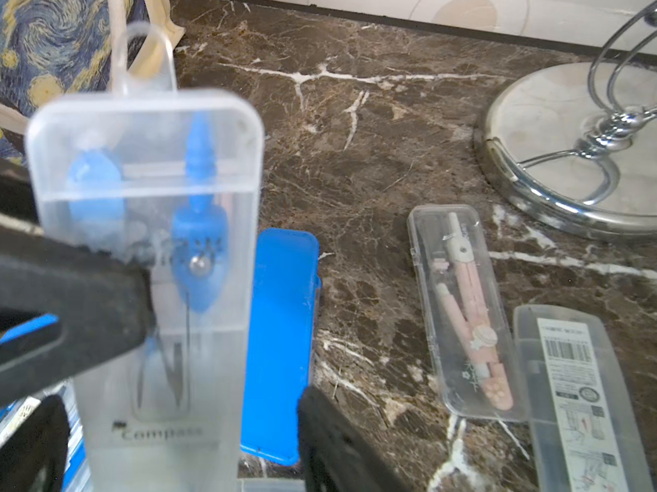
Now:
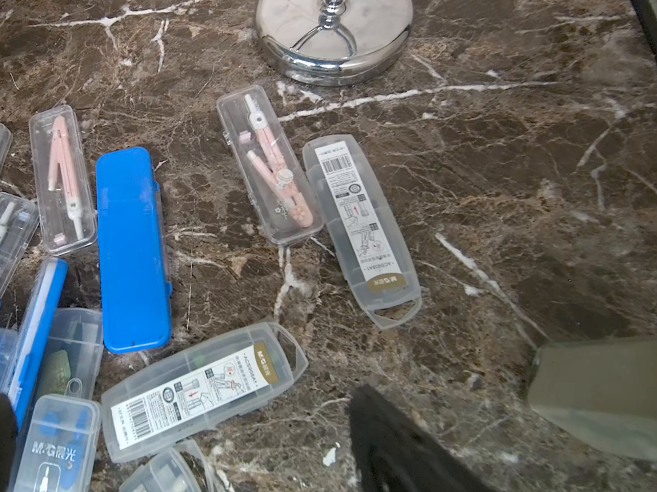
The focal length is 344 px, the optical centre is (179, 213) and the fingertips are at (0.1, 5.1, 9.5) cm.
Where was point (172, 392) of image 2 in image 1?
out of view
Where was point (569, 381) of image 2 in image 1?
out of view
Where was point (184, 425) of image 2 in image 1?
out of view
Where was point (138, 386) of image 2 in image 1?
out of view
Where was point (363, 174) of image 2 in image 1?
[607, 379]
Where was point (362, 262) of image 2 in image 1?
out of view
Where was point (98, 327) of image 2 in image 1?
[235, 419]
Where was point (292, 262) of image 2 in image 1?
[465, 440]
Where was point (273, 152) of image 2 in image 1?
[474, 298]
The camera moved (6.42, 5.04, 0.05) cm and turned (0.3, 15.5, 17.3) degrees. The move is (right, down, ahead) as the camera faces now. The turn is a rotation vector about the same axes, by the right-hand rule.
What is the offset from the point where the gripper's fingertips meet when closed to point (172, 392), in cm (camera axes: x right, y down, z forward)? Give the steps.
In image 1: out of view, so can't triangulate
Depth by eye ~ 22.6 cm
Right of the camera ~ -0.5 cm
Down from the camera ~ 11.0 cm
From the fingertips = (right, down, depth) - fingertips = (-0.5, 11.0, 22.6) - (0.1, 5.1, 9.5) = (-0.6, 5.9, 13.1) cm
Would closing now pinch that exact spot? no
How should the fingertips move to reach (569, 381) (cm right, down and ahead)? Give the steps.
In image 1: out of view, so can't triangulate
Depth by eye ~ 18.7 cm
Right of the camera ~ 21.3 cm
Down from the camera ~ 8.6 cm
From the fingertips = (right, down, depth) - fingertips = (21.3, 8.6, 18.7) - (0.1, 5.1, 9.5) = (21.2, 3.5, 9.2) cm
Would closing now pinch that exact spot? no
